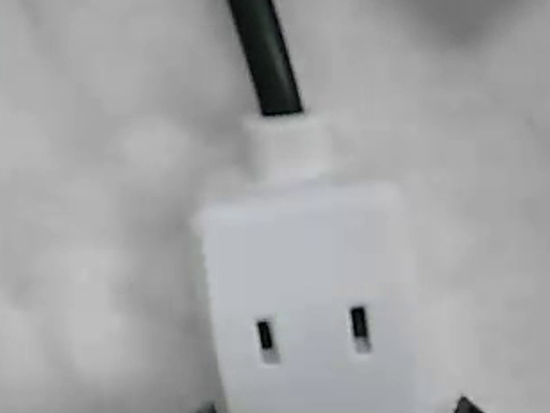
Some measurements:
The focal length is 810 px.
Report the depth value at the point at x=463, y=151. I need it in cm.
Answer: 10.4 centimeters
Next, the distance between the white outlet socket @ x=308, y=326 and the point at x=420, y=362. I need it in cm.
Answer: 1.6 centimeters
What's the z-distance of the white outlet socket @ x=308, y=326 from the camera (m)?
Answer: 0.108 meters
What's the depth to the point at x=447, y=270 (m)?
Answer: 0.112 meters
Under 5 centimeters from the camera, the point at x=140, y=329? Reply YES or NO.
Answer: NO
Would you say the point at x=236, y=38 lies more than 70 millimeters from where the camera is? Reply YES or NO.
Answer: YES
